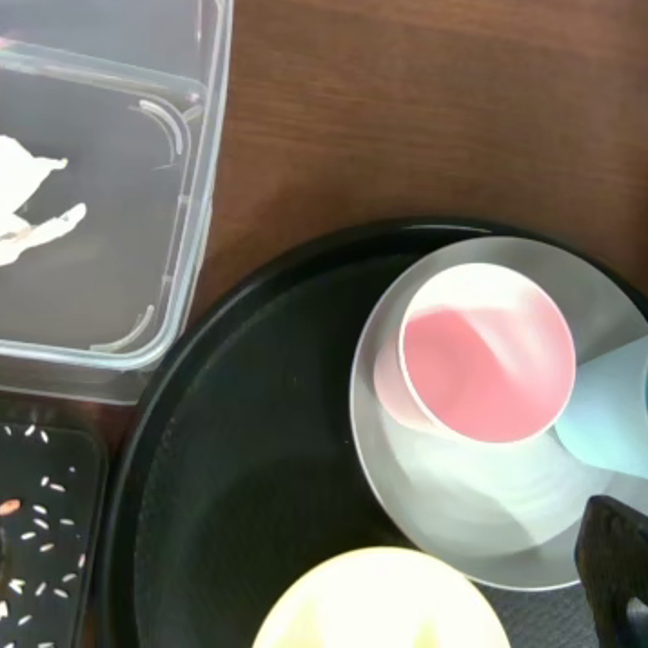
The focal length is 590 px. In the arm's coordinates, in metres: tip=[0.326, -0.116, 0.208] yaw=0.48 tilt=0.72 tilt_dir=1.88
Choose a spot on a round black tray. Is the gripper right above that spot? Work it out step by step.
Round black tray: pixel (242, 496)
Going straight down, the gripper lands at: (231, 492)
Error right in the picture ≈ 0.005 m
Error up in the picture ≈ -0.003 m
Picture right, in the arm's axes = (cos(yaw), sin(yaw)) = (cos(0.48), sin(0.48)) = (0.887, 0.462)
Picture up, in the arm's axes = (-sin(yaw), cos(yaw)) = (-0.462, 0.887)
Move = error right × picture right + error up × picture up = 0.005 × (0.887, 0.462) + (-0.003) × (-0.462, 0.887) = (0.006, 0.000) m
Goal = tip + move = (0.326, -0.116) + (0.006, 0.000) = (0.332, -0.116) m
Length of the move = √(0.006² + 0.000²) = 0.006 m
Lined up (within 0.02 m)? 0.006 < 0.02, so yes
